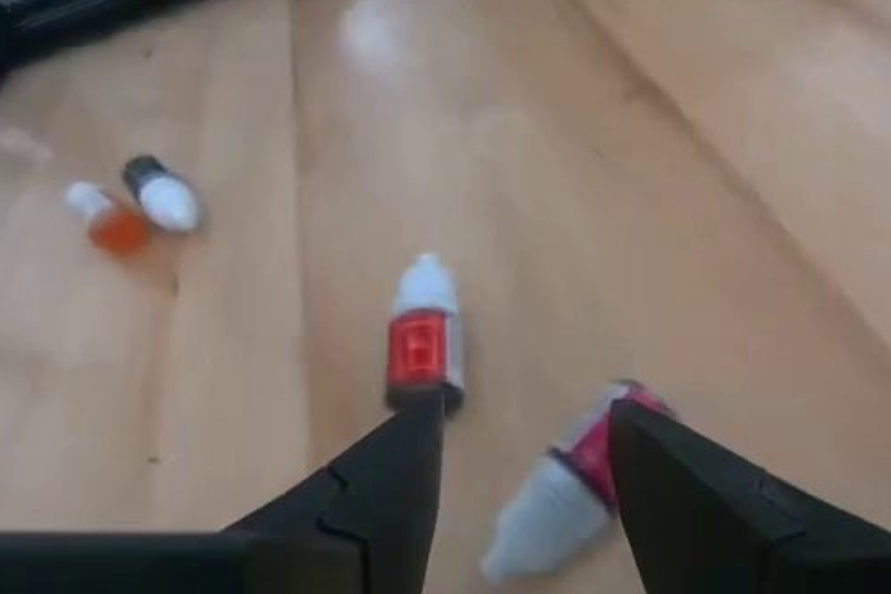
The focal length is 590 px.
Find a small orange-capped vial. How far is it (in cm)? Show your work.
Position in the image: (116, 221)
Edge pixels: (92, 242), (116, 199)
Apparent span = √((116 - 92)² + (242 - 199)²) = 49 px
True span ≈ 1.9 cm
Distance = focal length × true span / apparent span = 590 × 1.9 / 49 = 22.9 cm
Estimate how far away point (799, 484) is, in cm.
12.0
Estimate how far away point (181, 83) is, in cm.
31.0
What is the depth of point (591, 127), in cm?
20.6
